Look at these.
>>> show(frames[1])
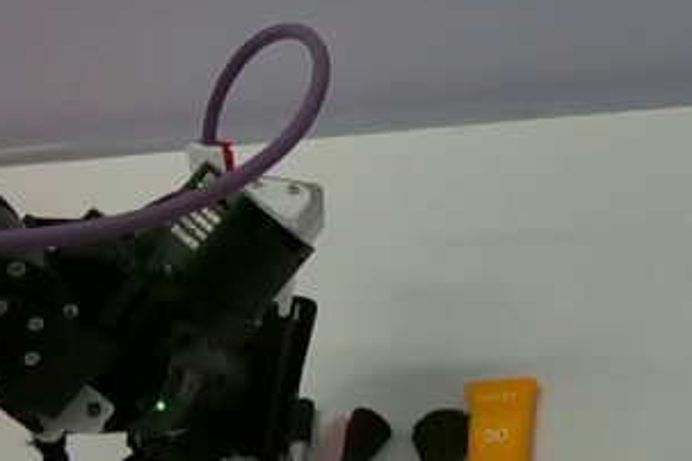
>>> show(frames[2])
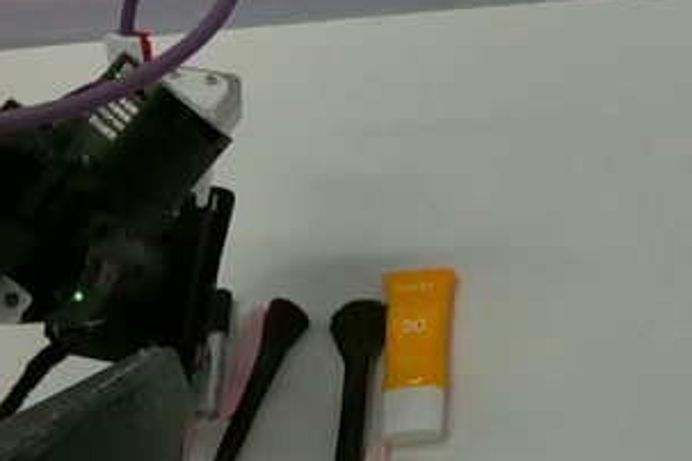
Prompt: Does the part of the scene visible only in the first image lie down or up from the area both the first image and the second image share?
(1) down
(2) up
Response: 2

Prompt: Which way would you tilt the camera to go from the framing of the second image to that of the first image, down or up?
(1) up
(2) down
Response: 1

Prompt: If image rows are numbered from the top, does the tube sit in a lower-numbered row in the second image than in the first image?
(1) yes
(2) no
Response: 1

